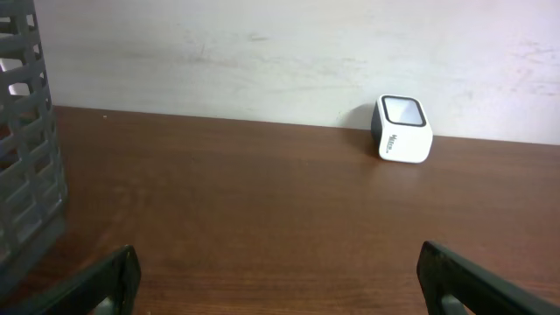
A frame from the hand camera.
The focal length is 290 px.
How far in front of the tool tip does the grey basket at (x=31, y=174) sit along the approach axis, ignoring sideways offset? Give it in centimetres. I'd say 14.3 centimetres.
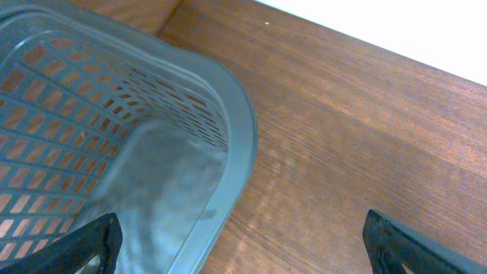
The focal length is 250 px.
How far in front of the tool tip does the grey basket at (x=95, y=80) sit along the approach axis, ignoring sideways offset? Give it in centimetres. I'd say 27.5 centimetres.
